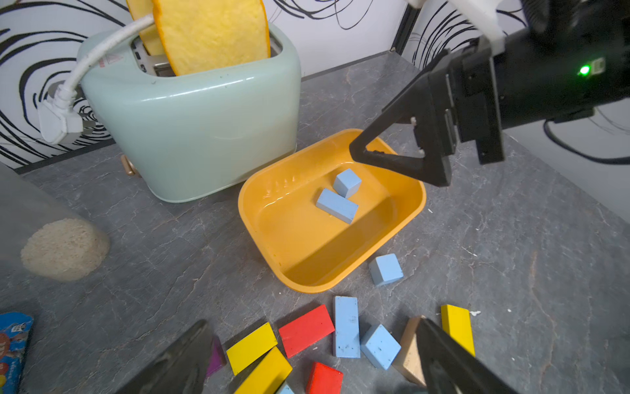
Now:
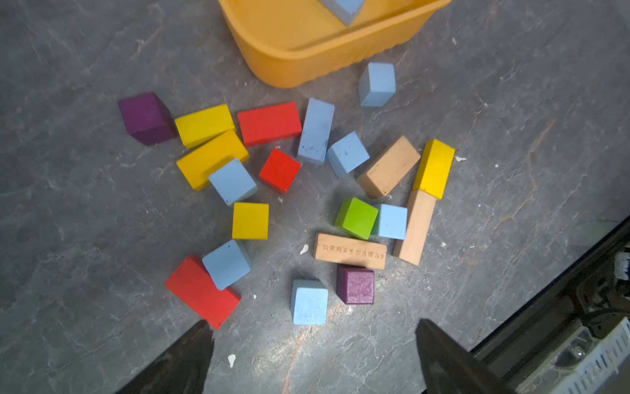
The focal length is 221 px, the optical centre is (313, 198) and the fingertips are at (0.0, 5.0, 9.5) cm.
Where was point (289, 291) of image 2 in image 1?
out of view
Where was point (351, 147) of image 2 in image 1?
[382, 342]
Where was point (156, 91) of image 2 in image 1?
[208, 321]
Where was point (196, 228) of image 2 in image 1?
out of view
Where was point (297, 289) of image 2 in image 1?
out of view
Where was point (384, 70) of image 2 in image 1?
[389, 259]
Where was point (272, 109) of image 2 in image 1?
[306, 316]
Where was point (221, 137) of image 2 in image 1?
[268, 357]
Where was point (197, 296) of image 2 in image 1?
out of view
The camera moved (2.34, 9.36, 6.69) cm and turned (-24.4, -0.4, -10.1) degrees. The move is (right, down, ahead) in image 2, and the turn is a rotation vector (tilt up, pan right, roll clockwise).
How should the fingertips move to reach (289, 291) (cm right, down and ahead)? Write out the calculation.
Match in image 1: out of view, so can't triangulate
Depth ≈ 22.3 cm
Right of the camera ≈ -2.4 cm
Down from the camera ≈ 8.9 cm
Offset = (right, down, depth) - fingertips = (-2.4, 8.9, 22.3) - (0.0, 5.0, 9.5) = (-2.4, 3.9, 12.8) cm
Between the fingers? no
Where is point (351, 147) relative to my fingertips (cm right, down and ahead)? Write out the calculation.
Match in image 1: (382, 342)
Lens distortion: small, but non-square pixels can throw off triangulation
Depth ≈ 21.9 cm
Right of the camera ≈ 3.8 cm
Down from the camera ≈ -4.7 cm
Offset = (right, down, depth) - fingertips = (3.8, -4.7, 21.9) - (0.0, 5.0, 9.5) = (3.8, -9.7, 12.4) cm
Between the fingers? no
